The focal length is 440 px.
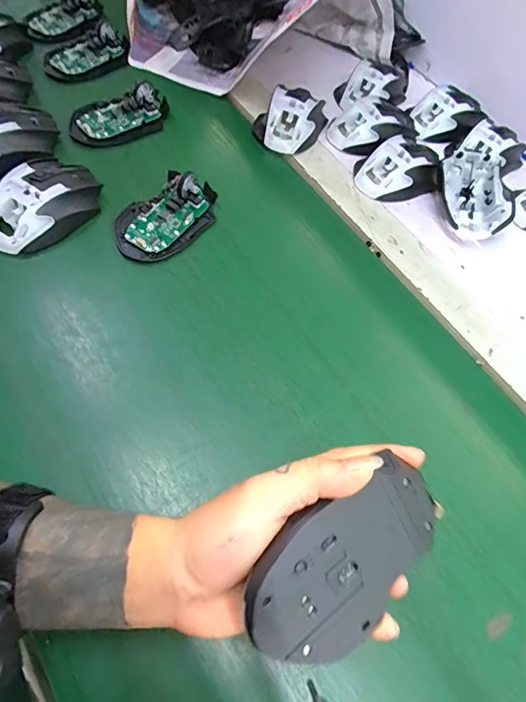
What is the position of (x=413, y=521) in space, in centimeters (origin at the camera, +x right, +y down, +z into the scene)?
(7.9, 9.0, 23.2)

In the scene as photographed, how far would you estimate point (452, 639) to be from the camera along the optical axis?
29.8cm

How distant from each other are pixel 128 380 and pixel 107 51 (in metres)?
0.467

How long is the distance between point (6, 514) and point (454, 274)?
1.419ft

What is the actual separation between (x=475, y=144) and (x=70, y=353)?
518 mm

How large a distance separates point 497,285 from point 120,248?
380mm

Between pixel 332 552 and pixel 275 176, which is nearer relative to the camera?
pixel 332 552

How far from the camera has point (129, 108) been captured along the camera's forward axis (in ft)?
1.671

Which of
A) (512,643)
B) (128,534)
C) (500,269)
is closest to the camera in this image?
(128,534)

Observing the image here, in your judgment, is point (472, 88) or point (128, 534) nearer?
point (128, 534)

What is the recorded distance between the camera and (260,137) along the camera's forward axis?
1.690 feet

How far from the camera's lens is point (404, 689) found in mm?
284

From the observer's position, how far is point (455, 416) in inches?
15.27

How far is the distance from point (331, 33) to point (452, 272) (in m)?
0.445

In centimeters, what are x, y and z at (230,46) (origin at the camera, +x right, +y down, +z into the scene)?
(-4.4, -41.4, 60.1)

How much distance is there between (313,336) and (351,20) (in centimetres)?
50.3

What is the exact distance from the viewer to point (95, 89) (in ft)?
1.776

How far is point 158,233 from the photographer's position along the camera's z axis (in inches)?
16.79

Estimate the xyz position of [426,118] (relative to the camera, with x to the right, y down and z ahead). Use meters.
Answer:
(0.211, -0.301, 0.570)

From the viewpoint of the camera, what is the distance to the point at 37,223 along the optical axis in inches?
15.56

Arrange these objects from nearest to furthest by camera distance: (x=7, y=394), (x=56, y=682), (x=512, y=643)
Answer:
1. (x=56, y=682)
2. (x=512, y=643)
3. (x=7, y=394)

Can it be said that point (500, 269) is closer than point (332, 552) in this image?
No

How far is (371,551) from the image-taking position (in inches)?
8.82
